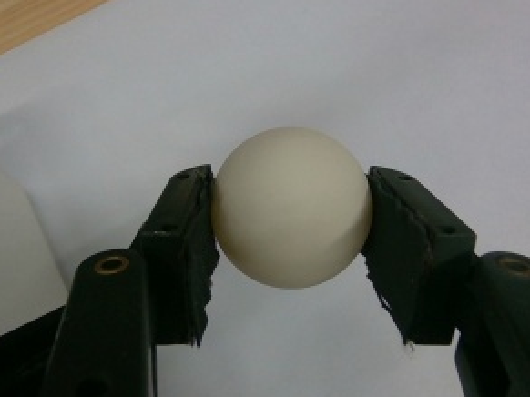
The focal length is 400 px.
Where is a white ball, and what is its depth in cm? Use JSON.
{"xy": [292, 195], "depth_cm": 8.9}
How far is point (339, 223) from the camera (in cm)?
9.0
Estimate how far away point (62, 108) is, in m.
0.250
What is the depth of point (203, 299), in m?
0.086
